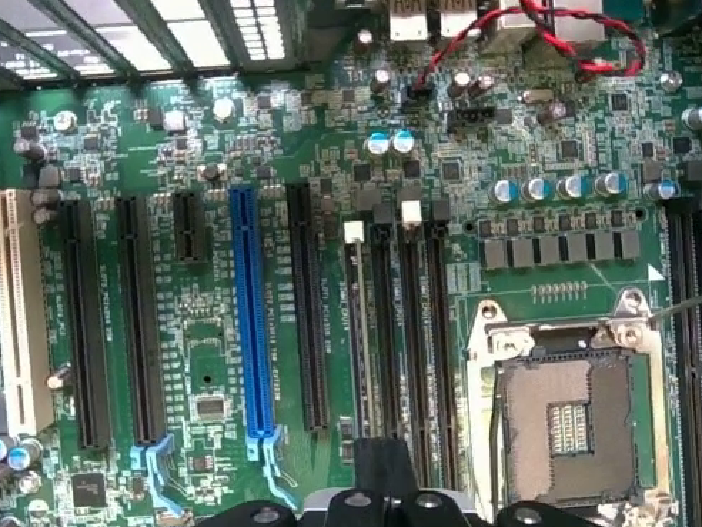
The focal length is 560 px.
Tell me the distance between the camera and the surface at (126, 156). Give it in inches. A rough figure will do.
=> 8 inches
Where along the depth axis is the surface at (577, 322), counting from the camera in inches? A rough figure will do.
=> 8 inches
What distance separates the surface at (16, 322) from the camera in inches? A rough figure will do.
=> 7 inches
The surface at (126, 156) is how far from the surface at (177, 287) in inches? A rough figure will do.
=> 2 inches
depth from camera for the surface at (240, 94)
Give it in inches. A rough figure will do.
=> 8 inches
distance camera the surface at (151, 213)
Give it in inches. A rough figure will do.
=> 8 inches
